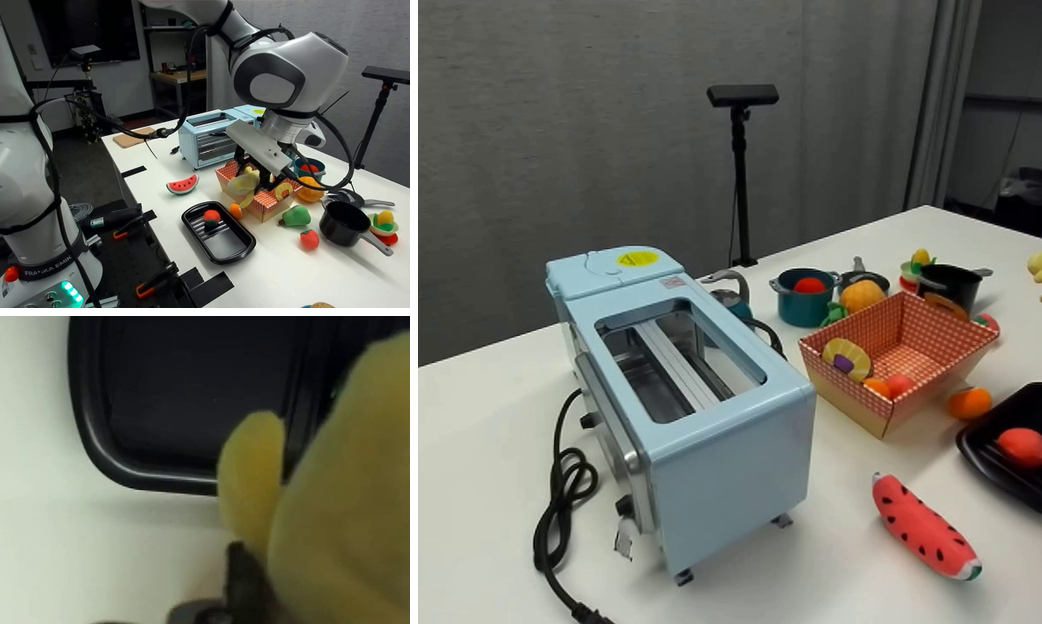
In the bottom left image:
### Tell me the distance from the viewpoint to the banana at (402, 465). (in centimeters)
roughly 14.1 centimeters

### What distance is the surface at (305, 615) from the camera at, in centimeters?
roughly 14.7 centimeters

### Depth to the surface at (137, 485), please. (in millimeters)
roughly 333 millimeters

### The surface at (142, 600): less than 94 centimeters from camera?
yes

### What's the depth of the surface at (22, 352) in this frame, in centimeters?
roughly 33.2 centimeters

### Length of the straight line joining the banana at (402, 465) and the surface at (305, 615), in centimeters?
roughly 4.0 centimeters

